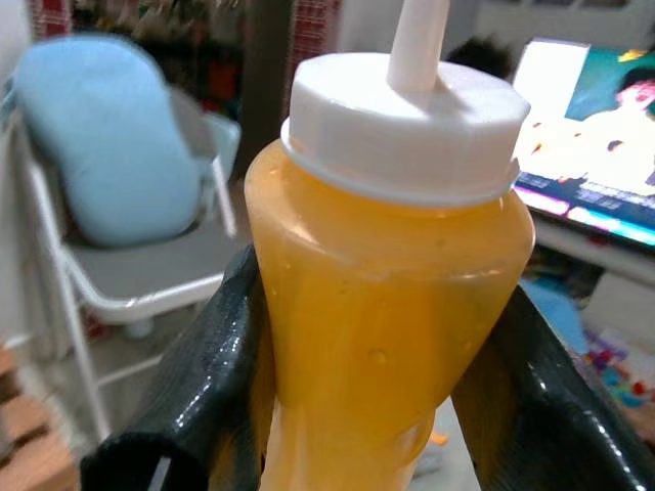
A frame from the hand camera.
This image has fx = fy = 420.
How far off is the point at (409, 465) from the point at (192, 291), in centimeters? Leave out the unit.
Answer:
80.6
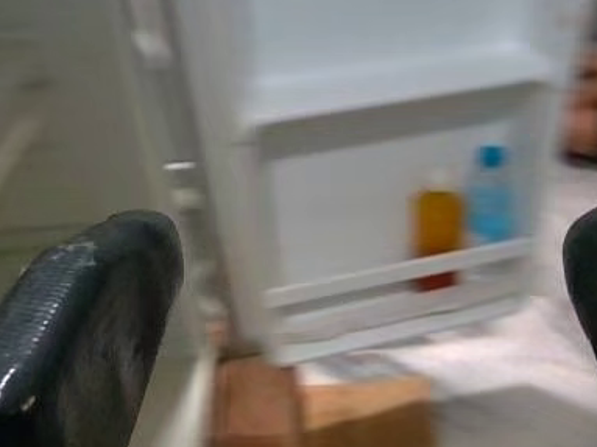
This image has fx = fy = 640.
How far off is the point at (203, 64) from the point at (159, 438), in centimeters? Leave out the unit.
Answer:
45.2
